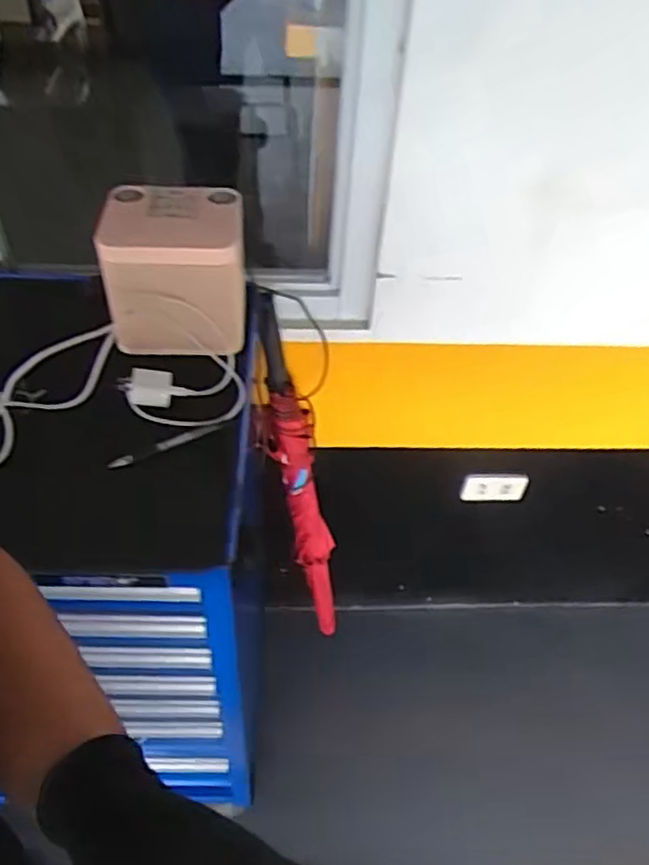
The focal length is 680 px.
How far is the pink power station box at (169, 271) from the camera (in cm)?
83.8
